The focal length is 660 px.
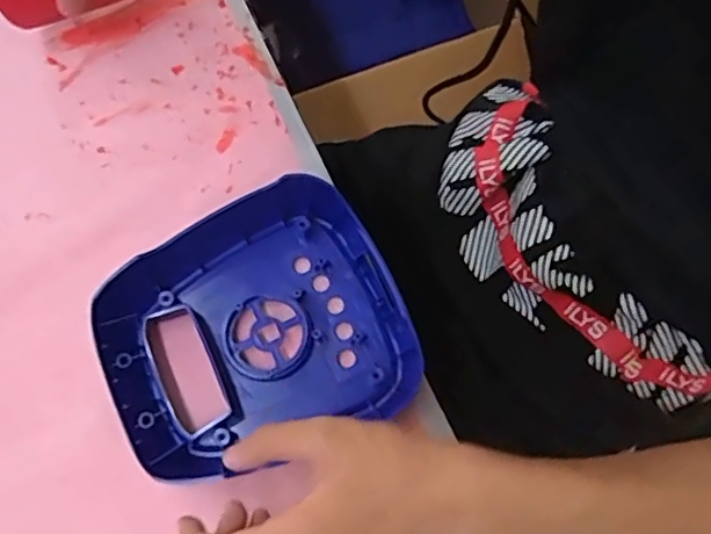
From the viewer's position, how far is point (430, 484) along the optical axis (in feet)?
1.009

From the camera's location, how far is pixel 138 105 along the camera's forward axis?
0.497 metres

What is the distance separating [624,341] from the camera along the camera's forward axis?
51.4cm

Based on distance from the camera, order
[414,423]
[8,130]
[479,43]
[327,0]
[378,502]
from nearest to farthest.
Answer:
[378,502] < [414,423] < [8,130] < [479,43] < [327,0]

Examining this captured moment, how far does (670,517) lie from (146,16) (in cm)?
49.2

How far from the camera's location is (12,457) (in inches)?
16.45

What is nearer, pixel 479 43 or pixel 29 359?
pixel 29 359

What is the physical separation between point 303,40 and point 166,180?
0.796m

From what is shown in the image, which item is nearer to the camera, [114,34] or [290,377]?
[290,377]

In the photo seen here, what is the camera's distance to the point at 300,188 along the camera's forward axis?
436 mm

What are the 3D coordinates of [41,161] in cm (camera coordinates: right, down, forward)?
(-22.4, -7.5, 48.0)

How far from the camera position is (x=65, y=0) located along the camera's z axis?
0.453 metres

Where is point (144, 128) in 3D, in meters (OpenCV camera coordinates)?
(-0.154, -0.101, 0.487)

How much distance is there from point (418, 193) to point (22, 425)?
1.140 feet

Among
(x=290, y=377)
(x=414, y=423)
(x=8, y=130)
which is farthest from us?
(x=8, y=130)

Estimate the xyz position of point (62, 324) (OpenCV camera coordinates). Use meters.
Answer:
(-0.191, 0.037, 0.437)

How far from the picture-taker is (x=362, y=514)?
0.987 ft

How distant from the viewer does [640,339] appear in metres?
0.502

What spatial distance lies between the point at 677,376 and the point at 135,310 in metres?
0.405

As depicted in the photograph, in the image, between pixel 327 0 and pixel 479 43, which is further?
pixel 327 0

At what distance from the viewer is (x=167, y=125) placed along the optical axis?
488mm

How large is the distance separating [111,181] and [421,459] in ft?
0.983

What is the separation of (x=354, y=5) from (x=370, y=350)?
0.929 m
